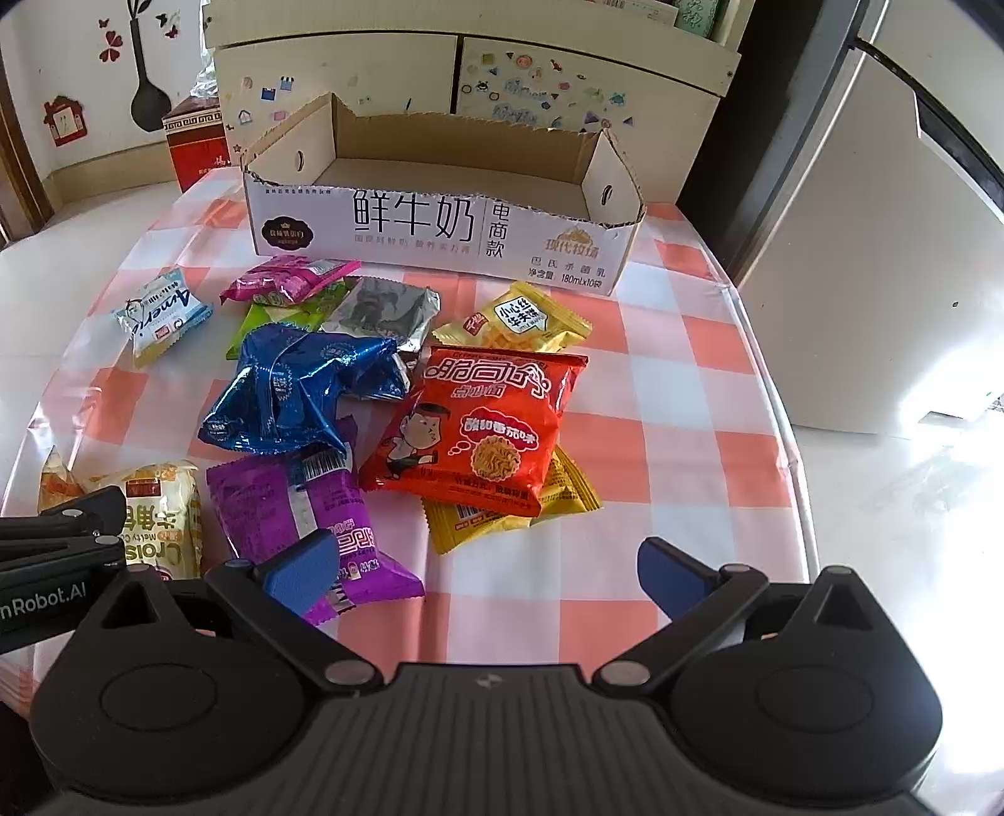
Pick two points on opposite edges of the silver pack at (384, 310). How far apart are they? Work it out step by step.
Physical size ~ 5.7 cm
Endpoints: (341, 302), (431, 319)
Apparent size = sqrt((431 - 341)**2 + (319 - 302)**2) = 92 px
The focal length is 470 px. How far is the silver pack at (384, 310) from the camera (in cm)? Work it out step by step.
Depth = focal length * physical size / apparent size = 470 * 5.7 / 92 = 29.1 cm
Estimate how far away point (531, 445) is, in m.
0.213
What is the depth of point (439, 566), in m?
0.226
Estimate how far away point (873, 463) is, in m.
0.688
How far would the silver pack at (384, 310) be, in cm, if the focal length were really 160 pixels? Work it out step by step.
Depth = focal length * physical size / apparent size = 160 * 5.7 / 92 = 9.9 cm
